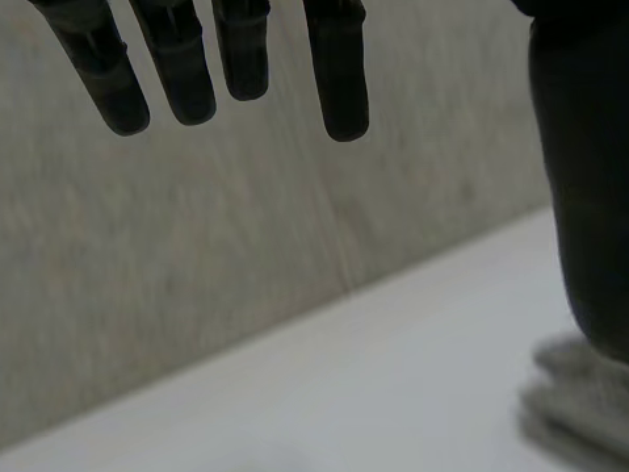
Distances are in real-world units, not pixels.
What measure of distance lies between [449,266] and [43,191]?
47.6 cm

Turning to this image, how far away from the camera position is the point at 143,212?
58.7cm

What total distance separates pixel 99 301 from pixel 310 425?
307mm

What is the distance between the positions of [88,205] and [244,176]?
17.4 cm

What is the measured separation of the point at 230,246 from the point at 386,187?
22.1 centimetres

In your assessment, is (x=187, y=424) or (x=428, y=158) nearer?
(x=187, y=424)

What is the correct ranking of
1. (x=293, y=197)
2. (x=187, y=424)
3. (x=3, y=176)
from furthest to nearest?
(x=293, y=197) → (x=3, y=176) → (x=187, y=424)

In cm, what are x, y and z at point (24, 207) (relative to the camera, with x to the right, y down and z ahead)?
(-30.1, -3.0, 54.8)

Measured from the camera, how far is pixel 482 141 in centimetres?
73.6

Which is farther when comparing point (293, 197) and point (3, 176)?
point (293, 197)

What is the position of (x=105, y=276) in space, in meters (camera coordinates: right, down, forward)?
(-0.229, 0.045, 0.575)

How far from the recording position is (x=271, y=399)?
453 millimetres

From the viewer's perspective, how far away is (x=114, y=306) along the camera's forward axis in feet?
1.90

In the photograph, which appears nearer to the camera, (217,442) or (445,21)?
(217,442)

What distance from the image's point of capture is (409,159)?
69.7cm

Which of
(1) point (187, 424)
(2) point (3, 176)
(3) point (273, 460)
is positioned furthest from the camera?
(2) point (3, 176)

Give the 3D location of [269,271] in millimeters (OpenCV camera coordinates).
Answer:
(-54, 44, 636)

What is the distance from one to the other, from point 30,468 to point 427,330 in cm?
39.1

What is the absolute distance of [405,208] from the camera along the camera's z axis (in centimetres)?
69.6

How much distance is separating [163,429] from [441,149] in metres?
0.50

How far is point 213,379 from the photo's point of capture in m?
0.55

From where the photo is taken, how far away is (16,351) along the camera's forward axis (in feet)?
1.80

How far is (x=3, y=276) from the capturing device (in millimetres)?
544
